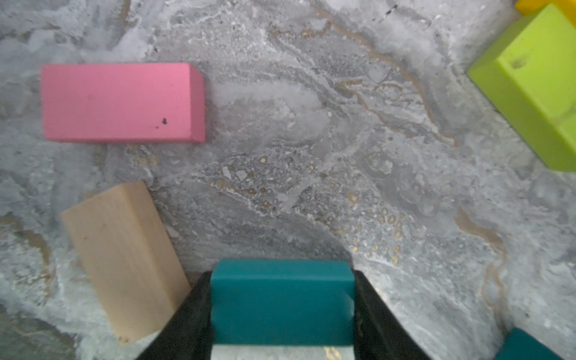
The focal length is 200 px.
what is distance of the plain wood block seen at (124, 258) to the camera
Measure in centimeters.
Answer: Its depth is about 8.1 centimeters.
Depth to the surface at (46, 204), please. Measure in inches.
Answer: It's roughly 3.8 inches from the lens.
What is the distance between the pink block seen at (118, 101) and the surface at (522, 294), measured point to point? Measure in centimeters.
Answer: approx 19.7 centimeters
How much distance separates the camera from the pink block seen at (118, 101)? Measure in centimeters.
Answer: Depth: 8.0 centimeters.
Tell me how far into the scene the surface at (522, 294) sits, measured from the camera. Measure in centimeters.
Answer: The surface at (522, 294) sits about 9.6 centimeters away.
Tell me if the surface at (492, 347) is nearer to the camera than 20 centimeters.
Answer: yes
